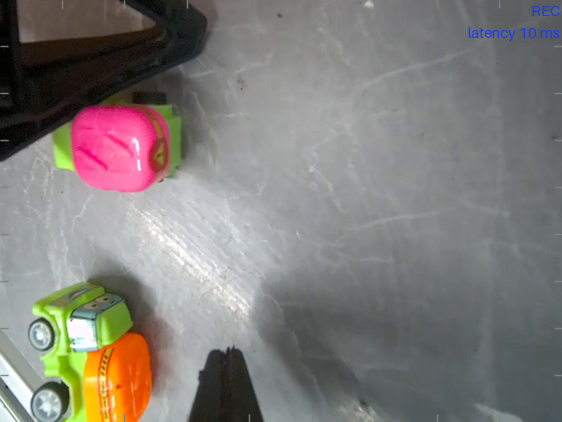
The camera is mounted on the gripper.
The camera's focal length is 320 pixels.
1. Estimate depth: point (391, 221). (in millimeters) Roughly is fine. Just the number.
112
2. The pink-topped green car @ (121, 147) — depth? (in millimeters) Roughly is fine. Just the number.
92
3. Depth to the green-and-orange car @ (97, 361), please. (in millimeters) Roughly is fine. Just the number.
107
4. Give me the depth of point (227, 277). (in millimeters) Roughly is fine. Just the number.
122
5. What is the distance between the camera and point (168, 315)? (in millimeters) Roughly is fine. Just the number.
128
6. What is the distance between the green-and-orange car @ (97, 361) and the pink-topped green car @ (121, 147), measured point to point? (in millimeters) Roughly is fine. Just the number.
72
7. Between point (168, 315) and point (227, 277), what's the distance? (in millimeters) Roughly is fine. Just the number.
31
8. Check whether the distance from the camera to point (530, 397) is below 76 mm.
no
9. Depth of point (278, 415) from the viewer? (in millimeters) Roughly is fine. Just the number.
124
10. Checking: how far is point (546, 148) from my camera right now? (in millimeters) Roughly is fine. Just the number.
105
